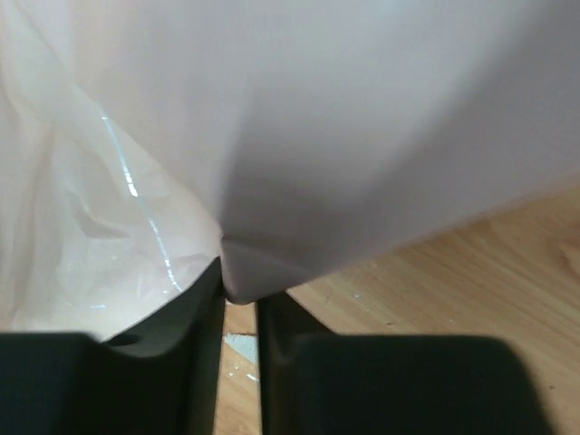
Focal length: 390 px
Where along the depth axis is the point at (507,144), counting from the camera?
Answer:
Close to 12.1 cm.
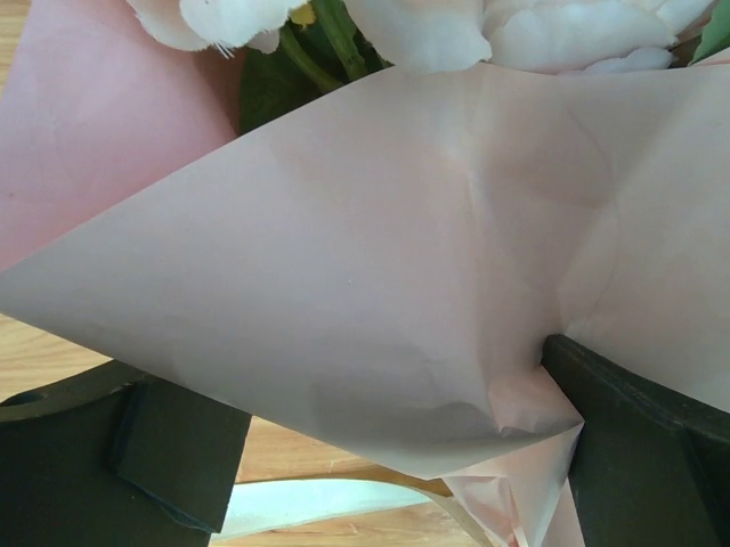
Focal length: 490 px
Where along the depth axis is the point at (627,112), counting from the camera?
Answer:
Close to 11.2 cm.
